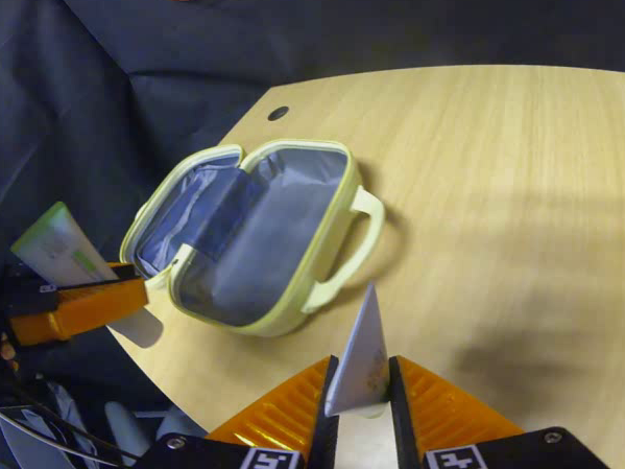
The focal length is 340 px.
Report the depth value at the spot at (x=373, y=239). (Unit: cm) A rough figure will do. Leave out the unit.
34

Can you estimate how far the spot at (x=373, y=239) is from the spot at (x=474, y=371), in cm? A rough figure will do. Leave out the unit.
18

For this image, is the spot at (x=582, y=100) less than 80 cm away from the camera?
Yes

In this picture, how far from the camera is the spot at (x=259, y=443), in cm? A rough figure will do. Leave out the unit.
8

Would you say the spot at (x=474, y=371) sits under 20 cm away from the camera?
No

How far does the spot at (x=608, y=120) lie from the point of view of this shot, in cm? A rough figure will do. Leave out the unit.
30

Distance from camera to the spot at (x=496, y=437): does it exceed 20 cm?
No

